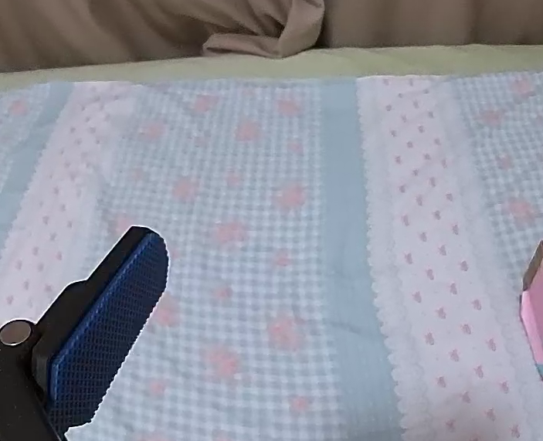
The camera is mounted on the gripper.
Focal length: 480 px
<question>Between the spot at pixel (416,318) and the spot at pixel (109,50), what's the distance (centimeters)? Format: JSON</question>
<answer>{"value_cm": 94}</answer>
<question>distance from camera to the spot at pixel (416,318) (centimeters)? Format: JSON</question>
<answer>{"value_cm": 61}</answer>
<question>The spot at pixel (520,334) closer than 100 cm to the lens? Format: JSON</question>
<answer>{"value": true}</answer>
